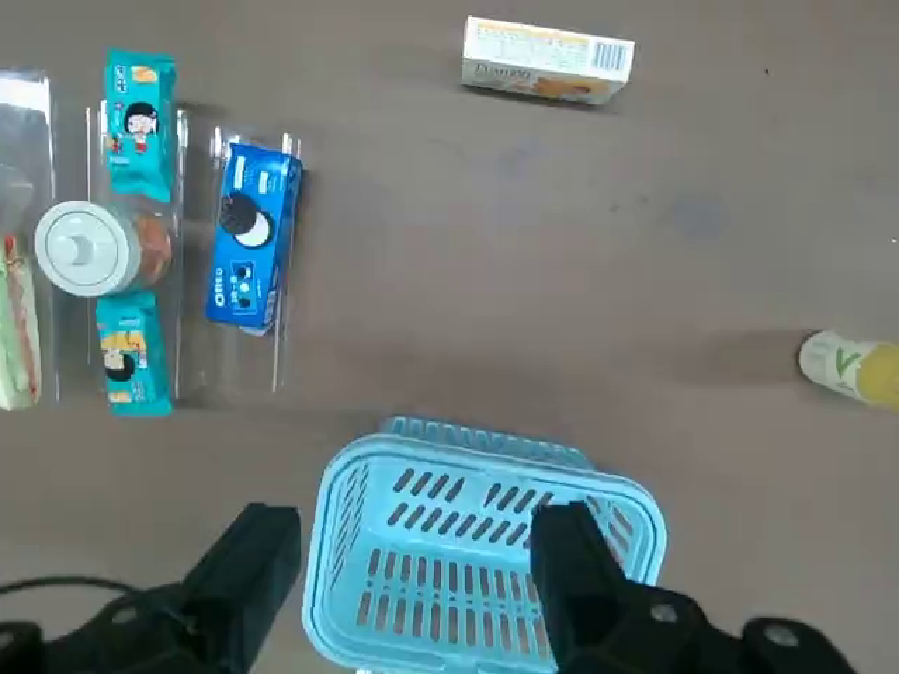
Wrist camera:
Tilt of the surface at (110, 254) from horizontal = 4 degrees
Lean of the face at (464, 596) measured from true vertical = 2 degrees
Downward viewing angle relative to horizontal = 80 degrees
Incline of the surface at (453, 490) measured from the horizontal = 1 degree
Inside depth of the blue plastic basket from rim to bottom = 173 millimeters
